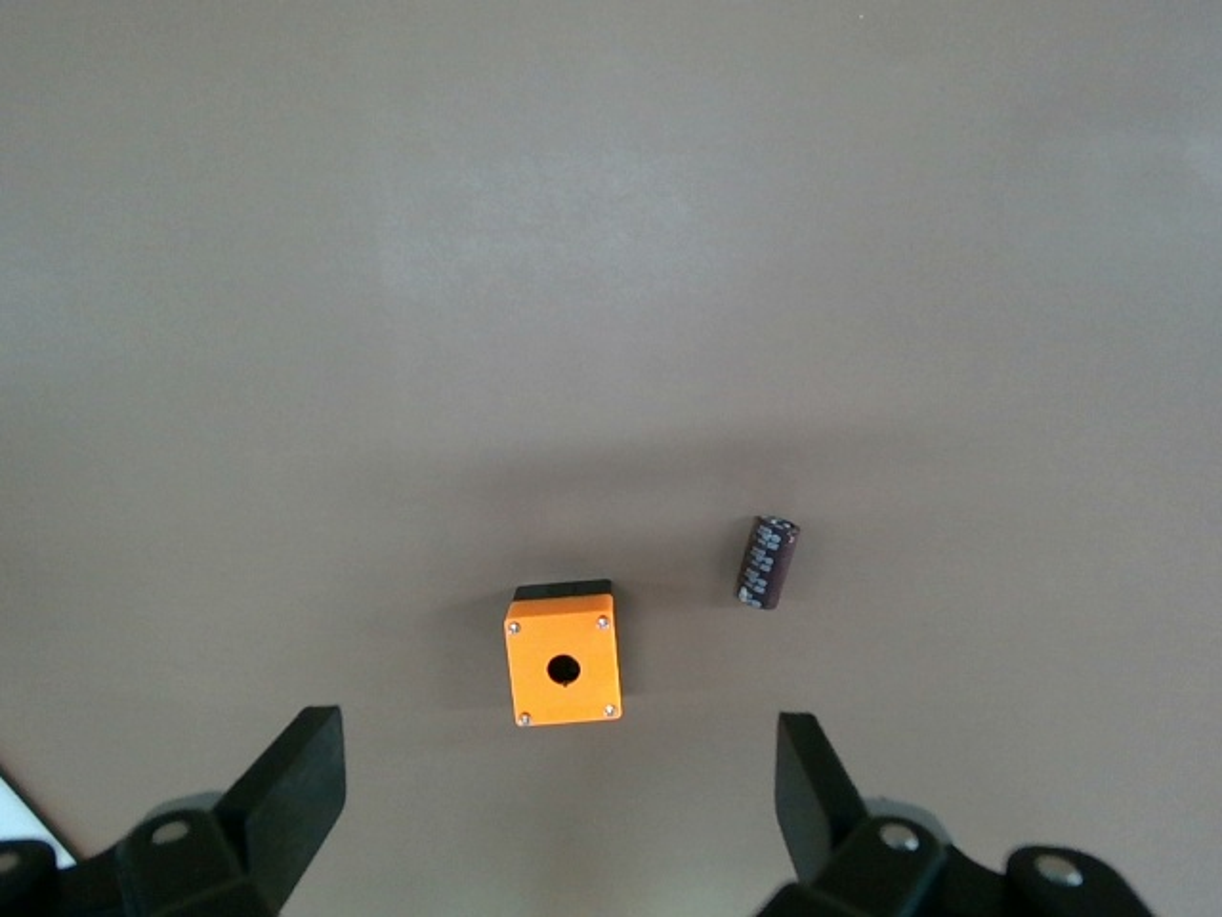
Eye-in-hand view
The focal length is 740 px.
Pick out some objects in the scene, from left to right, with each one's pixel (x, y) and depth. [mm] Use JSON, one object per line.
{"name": "orange control box", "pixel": [560, 637], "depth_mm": 489}
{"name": "black cylindrical capacitor", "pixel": [768, 554], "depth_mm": 518}

